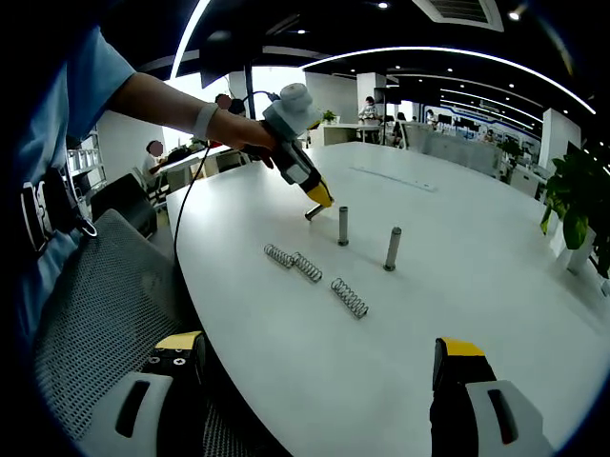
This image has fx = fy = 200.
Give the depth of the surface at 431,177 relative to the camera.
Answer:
0.564 m
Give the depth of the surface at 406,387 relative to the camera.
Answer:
0.127 m
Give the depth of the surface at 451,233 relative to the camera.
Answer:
0.305 m
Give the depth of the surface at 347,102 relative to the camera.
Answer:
4.608 m
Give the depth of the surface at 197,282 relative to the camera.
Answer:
0.247 m
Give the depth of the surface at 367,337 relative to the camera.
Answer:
0.175 m
